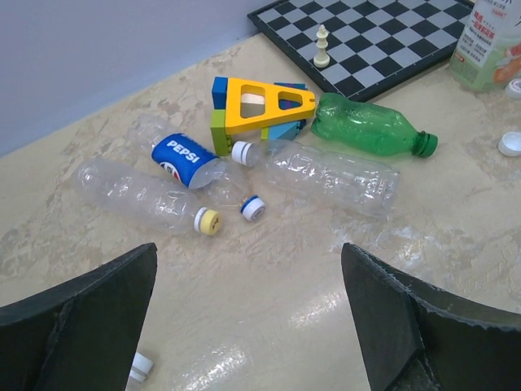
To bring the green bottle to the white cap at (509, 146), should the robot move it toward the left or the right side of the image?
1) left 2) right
2) right
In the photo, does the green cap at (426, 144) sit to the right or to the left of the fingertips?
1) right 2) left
1) right
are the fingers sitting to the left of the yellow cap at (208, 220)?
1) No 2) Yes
1) No
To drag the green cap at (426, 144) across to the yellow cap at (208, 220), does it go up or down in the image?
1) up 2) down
2) down
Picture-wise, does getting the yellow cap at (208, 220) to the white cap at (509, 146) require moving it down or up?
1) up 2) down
1) up
